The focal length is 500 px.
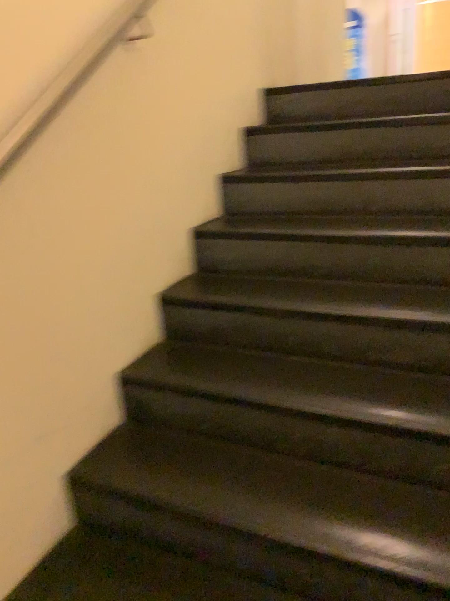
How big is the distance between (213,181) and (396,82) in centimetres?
96

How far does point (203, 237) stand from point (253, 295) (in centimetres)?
36

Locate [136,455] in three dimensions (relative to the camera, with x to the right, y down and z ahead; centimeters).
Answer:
(-25, 46, 141)

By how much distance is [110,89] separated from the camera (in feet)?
4.48

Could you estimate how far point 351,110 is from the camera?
228 centimetres

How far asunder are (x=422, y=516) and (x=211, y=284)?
1.03m

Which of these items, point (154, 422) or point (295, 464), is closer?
point (295, 464)

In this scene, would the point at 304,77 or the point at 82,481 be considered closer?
the point at 82,481

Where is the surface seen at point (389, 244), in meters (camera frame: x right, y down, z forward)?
(0.54, -0.16, 1.63)

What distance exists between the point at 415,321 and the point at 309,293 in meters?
0.35

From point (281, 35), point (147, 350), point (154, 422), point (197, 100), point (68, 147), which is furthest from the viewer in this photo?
point (281, 35)

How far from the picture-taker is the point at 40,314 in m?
1.21

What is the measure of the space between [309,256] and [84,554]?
1.13 metres

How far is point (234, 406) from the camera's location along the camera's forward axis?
4.66 feet

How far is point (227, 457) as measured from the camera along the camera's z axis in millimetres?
1383

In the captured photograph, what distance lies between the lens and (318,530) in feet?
3.63

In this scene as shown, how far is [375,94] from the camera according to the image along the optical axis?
2.23 m

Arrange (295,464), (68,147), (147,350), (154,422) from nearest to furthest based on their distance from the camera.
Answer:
(68,147) < (295,464) < (154,422) < (147,350)

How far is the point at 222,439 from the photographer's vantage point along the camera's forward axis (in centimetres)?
145

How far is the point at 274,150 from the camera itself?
86.6 inches

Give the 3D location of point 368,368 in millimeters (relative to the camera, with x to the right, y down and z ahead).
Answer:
(421, 218, 1457)

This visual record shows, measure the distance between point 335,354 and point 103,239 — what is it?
0.76 metres

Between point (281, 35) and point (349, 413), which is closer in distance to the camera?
point (349, 413)
